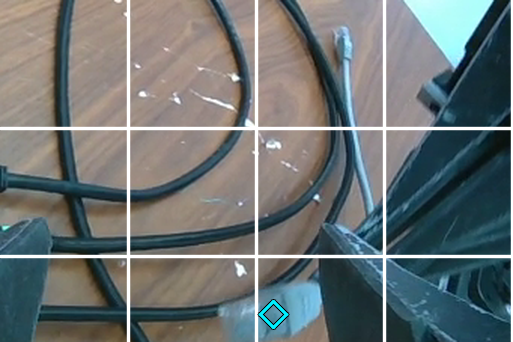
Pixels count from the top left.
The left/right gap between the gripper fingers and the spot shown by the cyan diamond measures 0.9 inches to the right.
